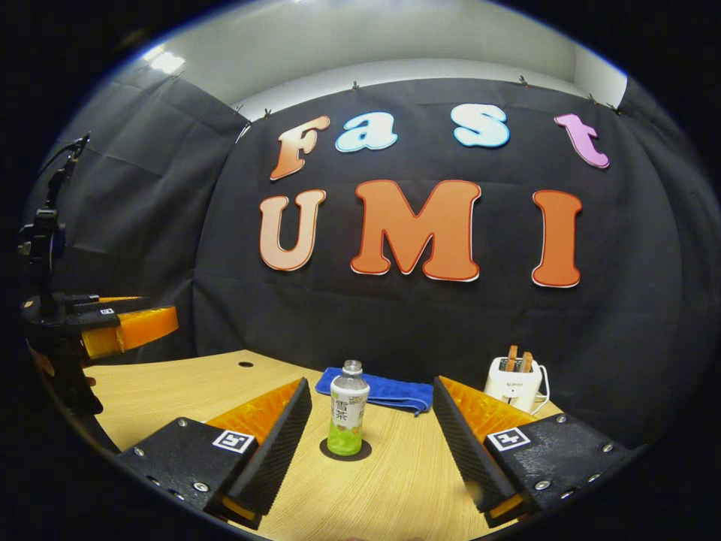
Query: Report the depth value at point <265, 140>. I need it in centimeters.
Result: 92.3
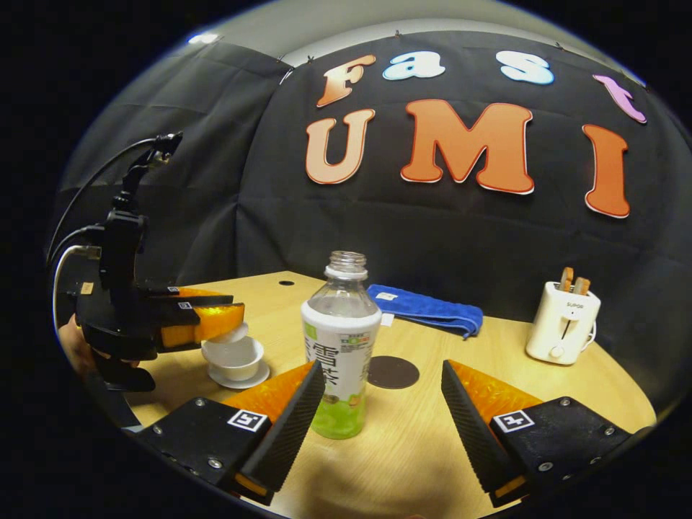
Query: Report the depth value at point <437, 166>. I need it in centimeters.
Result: 51.2
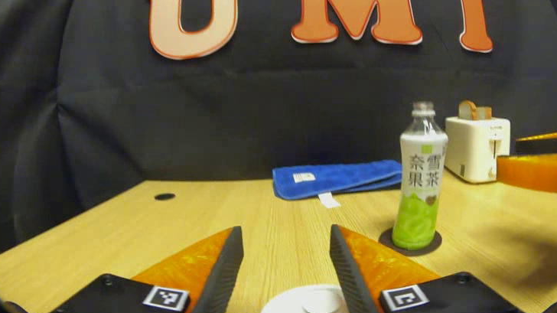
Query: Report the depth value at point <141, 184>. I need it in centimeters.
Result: 69.0
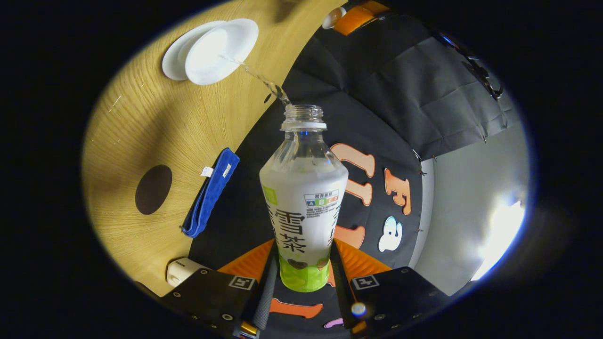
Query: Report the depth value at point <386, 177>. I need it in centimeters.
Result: 77.5
